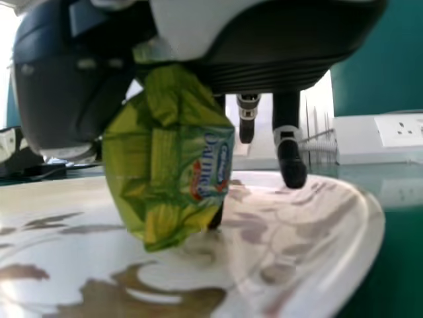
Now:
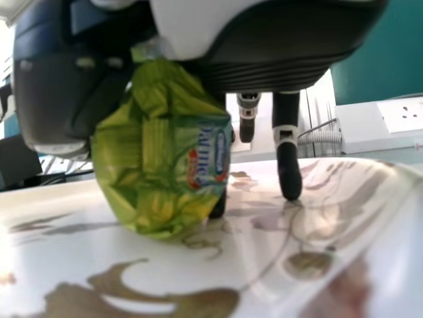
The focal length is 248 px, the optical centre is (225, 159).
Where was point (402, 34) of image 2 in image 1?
[392, 69]
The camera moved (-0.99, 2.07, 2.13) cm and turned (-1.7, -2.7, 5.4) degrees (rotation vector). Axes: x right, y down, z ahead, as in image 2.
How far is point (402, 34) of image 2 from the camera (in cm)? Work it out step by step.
Same point in image 1: (392, 69)
Lens distortion: too large to triangulate
Depth ≈ 43.1 cm
